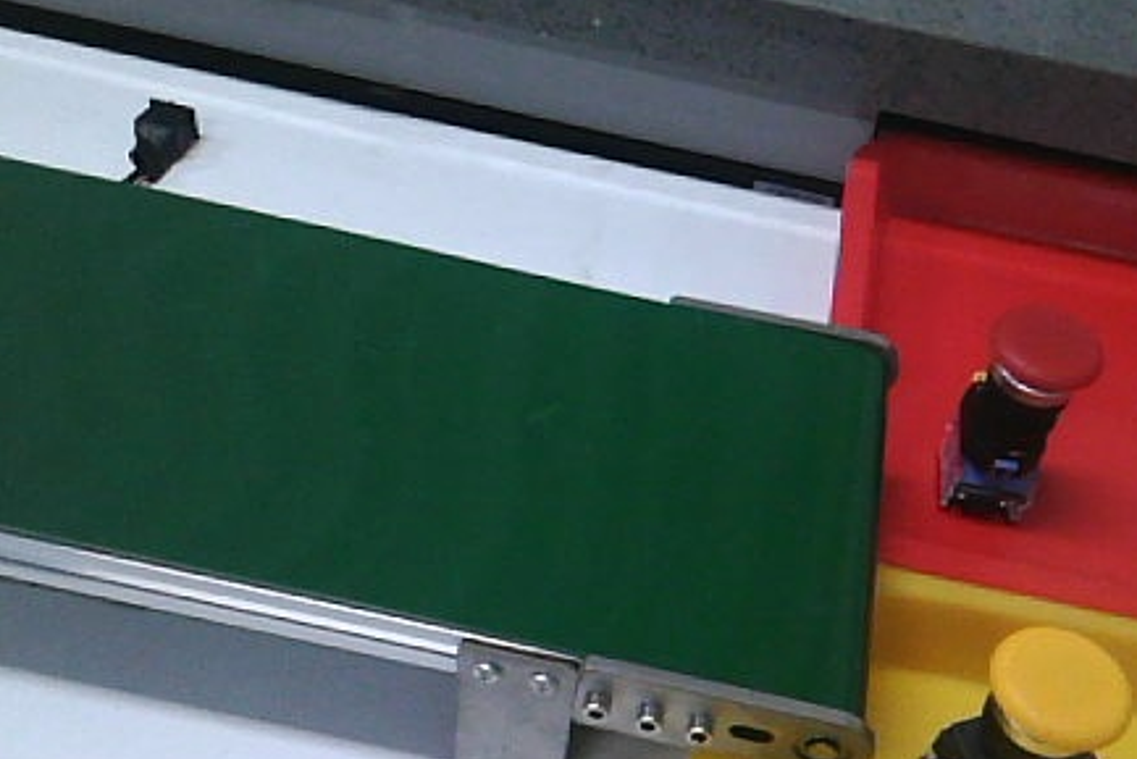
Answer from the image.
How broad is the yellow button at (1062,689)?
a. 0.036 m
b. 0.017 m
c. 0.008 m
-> a. 0.036 m
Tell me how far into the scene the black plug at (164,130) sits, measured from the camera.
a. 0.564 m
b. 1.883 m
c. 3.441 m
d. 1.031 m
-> a. 0.564 m
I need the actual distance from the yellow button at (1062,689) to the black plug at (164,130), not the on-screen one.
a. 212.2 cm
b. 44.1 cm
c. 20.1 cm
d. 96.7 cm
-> b. 44.1 cm
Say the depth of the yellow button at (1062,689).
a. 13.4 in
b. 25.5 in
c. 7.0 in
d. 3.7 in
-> a. 13.4 in
